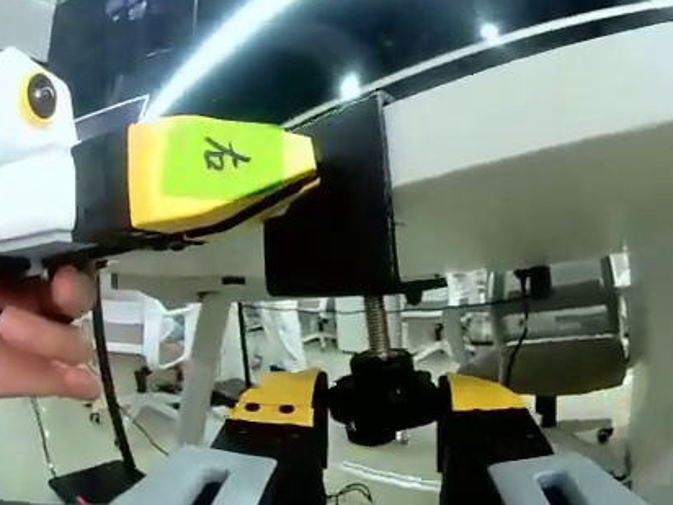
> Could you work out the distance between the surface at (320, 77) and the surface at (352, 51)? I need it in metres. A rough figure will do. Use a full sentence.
The surface at (320, 77) and the surface at (352, 51) sit about 0.5 m from each other.
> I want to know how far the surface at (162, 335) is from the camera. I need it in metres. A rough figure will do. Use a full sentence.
The camera sees the surface at (162, 335) at a depth of 1.3 m.
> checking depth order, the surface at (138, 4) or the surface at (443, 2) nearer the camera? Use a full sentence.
For the surface at (138, 4) versus the surface at (443, 2), closer to the camera is the surface at (138, 4).
